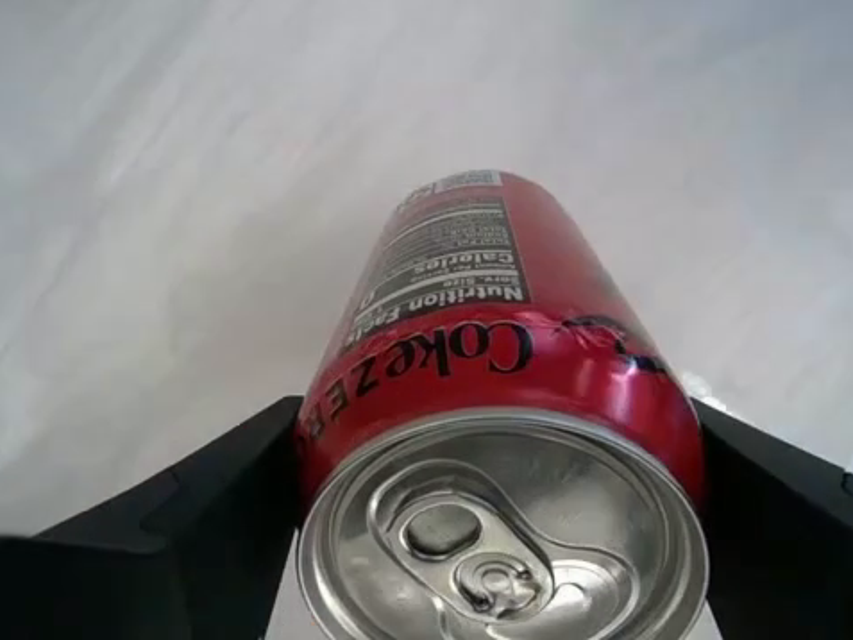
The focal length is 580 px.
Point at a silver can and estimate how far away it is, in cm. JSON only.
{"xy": [501, 526], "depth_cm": 7.7}
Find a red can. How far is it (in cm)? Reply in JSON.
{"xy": [490, 320], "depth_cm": 7.7}
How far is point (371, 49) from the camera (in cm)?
22.1
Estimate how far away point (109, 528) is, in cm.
6.1
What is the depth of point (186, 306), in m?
0.22
